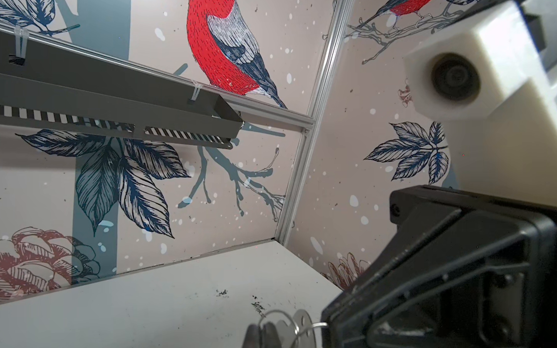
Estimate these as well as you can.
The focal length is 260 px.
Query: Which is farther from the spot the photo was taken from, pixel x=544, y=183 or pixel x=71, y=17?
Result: pixel x=71, y=17
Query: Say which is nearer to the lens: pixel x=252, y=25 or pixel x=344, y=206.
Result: pixel x=252, y=25
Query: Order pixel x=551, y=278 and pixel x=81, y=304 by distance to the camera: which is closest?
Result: pixel x=551, y=278
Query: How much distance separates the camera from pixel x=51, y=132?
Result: about 43.8 centimeters
